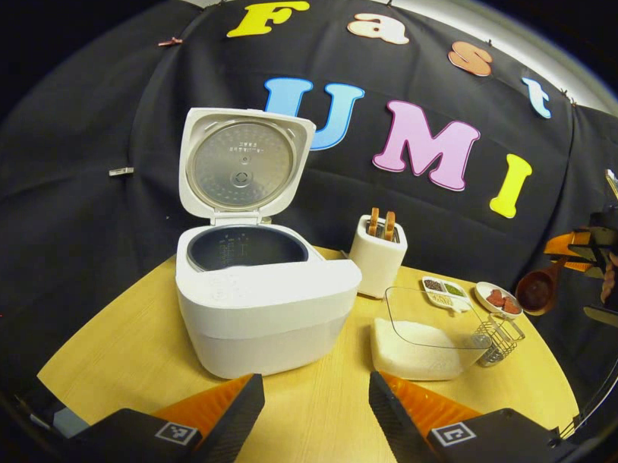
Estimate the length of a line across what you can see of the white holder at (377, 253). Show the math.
Real size ≈ 12.1 cm
Edge pixels: (350, 250), (400, 265)
Apparent size = √((400 - 350)² + (265 - 250)²) = 52 px
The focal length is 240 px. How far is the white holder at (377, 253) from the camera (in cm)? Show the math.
Distance = focal length · real size / apparent size = 240 · 12.1 / 52 = 55.8 cm
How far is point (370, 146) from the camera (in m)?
0.64
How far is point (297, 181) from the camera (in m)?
0.46
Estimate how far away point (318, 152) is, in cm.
66.0
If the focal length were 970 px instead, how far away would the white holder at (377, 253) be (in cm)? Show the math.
Distance = focal length · real size / apparent size = 970 · 12.1 / 52 = 225.7 cm
